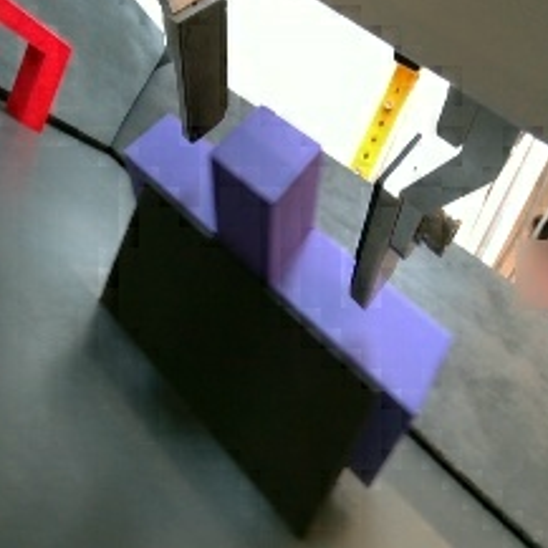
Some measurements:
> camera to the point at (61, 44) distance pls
approximately 0.342 m
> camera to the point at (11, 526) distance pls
approximately 0.080 m
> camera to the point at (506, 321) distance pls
approximately 0.410 m
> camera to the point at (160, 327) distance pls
approximately 0.170 m
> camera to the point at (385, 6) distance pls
approximately 0.063 m
